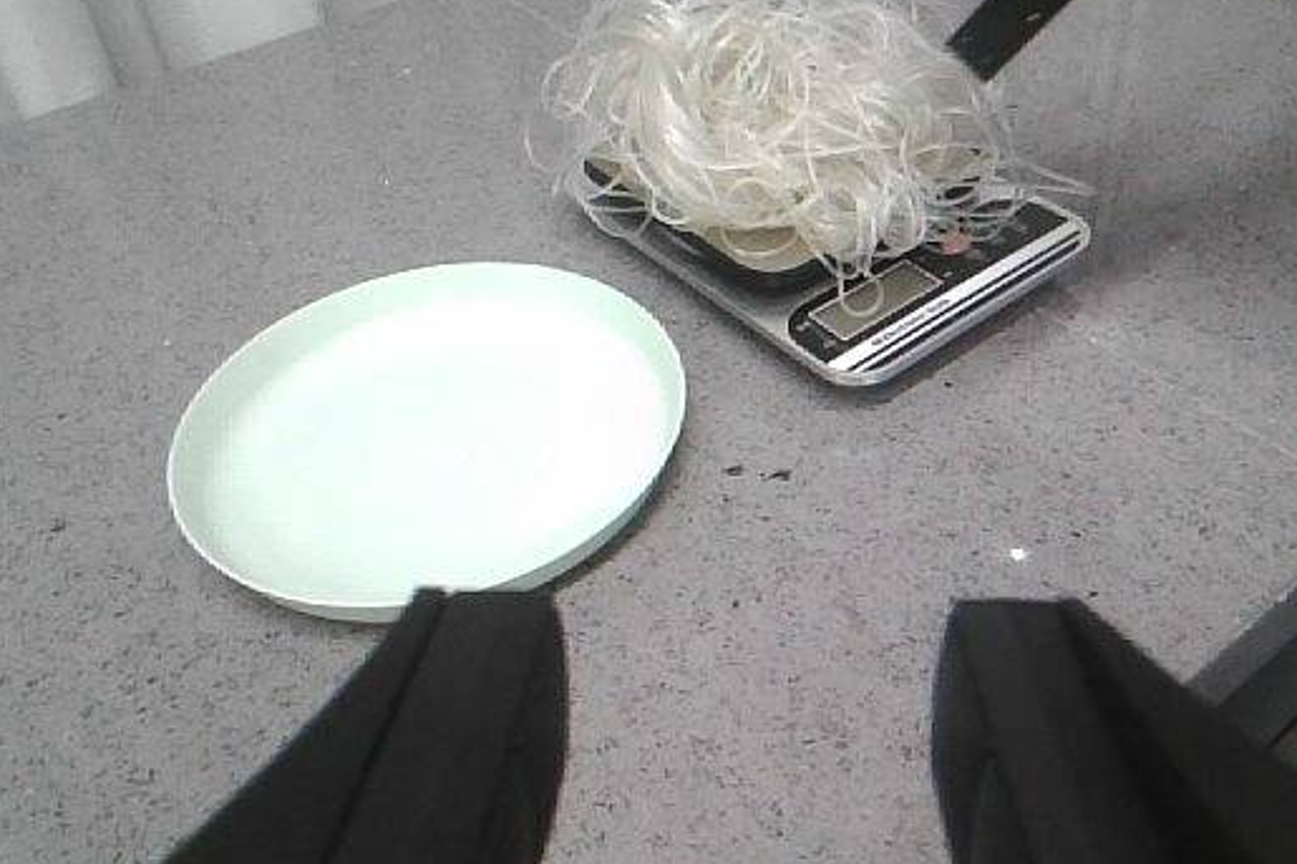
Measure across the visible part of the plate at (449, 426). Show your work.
Physical size ≈ 17.9 cm
Edge pixels: (169, 500), (684, 377)
Apparent size = √((684 − 169)² + (500 − 377)²) = 529 px
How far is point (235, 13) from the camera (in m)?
0.737
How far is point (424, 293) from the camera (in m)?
0.513
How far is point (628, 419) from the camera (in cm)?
45.7
